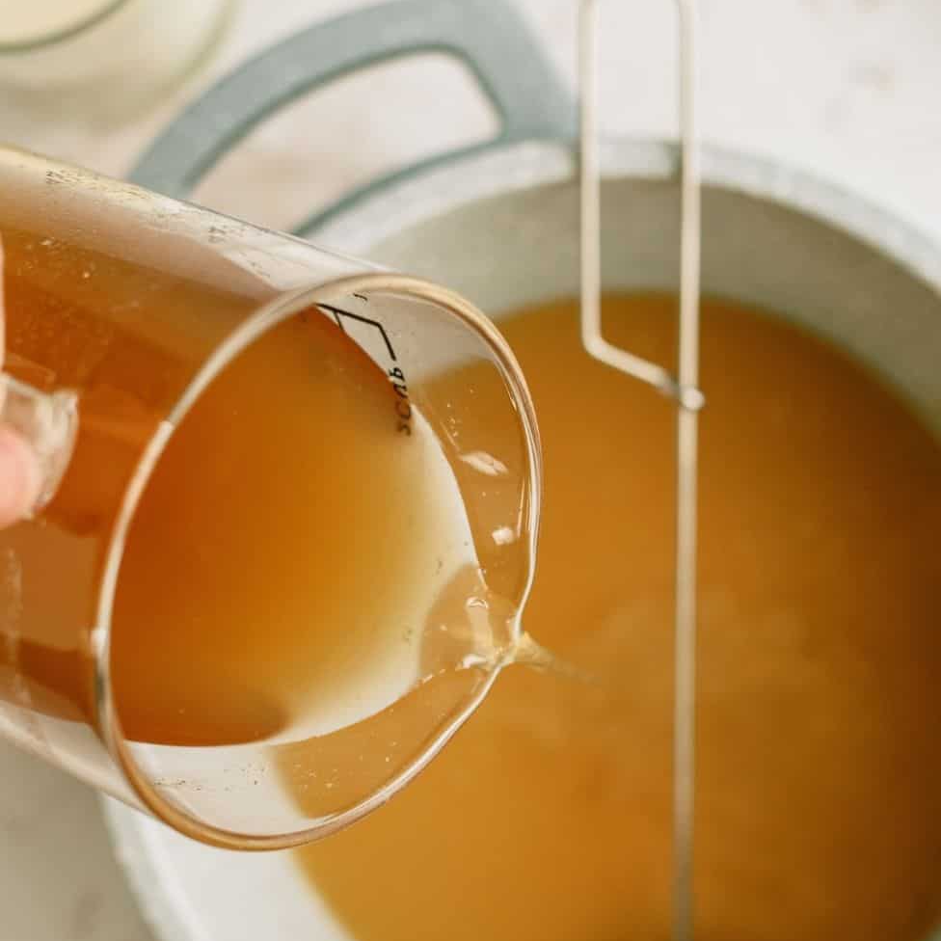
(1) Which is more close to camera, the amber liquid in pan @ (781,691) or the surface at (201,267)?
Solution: Should be the surface at (201,267).
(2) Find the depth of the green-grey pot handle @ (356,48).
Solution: The camera is 44.1 centimetres from the green-grey pot handle @ (356,48).
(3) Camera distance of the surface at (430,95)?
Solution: The surface at (430,95) sits about 50.5 centimetres away.
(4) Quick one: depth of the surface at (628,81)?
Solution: Somewhere near 50.2 centimetres.
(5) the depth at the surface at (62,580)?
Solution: About 31.9 centimetres.
